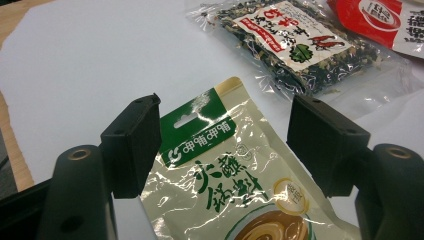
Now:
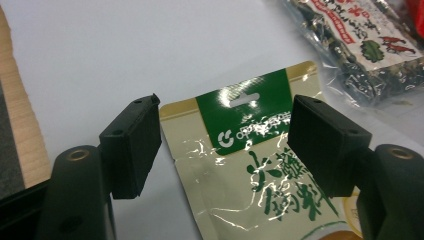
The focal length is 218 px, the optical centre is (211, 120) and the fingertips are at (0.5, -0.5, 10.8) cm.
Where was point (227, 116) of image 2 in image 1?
[174, 135]
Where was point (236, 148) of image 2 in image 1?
[184, 160]
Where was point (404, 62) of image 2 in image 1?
[333, 55]
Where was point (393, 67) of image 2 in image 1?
[322, 62]
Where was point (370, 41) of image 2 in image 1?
[299, 45]
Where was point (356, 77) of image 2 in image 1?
[284, 79]
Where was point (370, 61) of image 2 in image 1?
[298, 62]
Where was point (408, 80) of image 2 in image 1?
[338, 70]
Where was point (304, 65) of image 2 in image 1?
[230, 81]
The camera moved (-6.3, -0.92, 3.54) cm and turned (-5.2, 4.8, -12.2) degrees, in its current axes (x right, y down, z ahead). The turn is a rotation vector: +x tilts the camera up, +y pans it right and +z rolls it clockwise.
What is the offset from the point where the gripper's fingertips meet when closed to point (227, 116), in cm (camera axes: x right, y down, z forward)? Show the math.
In image 1: (174, 135)
Lens distortion: small
With the camera's turn undone = (174, 135) rotated by (5.2, -4.8, 12.2) degrees = (155, 105)
Disparity in x = 155 − 227 = -72 px
Pixels from centre = 155 − 211 = -56 px
Depth = (focal length × move right − pixels from centre × move ahead) ÷ disparity = (218 × (-6.3) − (-56) × 3.54) ÷ (-72) = (-1373.4 − (-198.24)) ÷ (-72) = -1175.16 ÷ (-72) = 16.3 cm
Right of the camera = (x − centre x) × depth ÷ focal length = (227 − 211) × 16.3 ÷ 218 = 1.2 cm
Down from the camera = (y − centre y) × depth ÷ focal length = (116 − 120) × 16.3 ÷ 218 = -0.3 cm
Offset = (right, down, depth) − fingertips = (1.2, -0.3, 16.3) − (0.5, -0.5, 10.8) = (0.7, 0.2, 5.5) cm
Would the fingertips close on that exact spot? no
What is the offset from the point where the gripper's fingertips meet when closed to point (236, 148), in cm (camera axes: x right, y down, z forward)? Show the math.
In image 1: (184, 160)
Lens distortion: small
With the camera's turn undone = (184, 160) rotated by (5.2, -4.8, 12.2) degrees = (160, 132)
Disparity in x = 160 − 236 = -76 px
Pixels from centre = 160 − 211 = -51 px
Depth = (focal length × move right − pixels from centre × move ahead) ÷ disparity = (218 × (-6.3) − (-51) × 3.54) ÷ (-76) = (-1373.4 − (-180.54)) ÷ (-76) = -1192.86 ÷ (-76) = 15.7 cm
Right of the camera = (x − centre x) × depth ÷ focal length = (236 − 211) × 15.7 ÷ 218 = 1.8 cm
Down from the camera = (y − centre y) × depth ÷ focal length = (148 − 120) × 15.7 ÷ 218 = 2.0 cm
Offset = (right, down, depth) − fingertips = (1.8, 2.0, 15.7) − (0.5, -0.5, 10.8) = (1.3, 2.5, 4.9) cm
Would the fingertips close on that exact spot? no
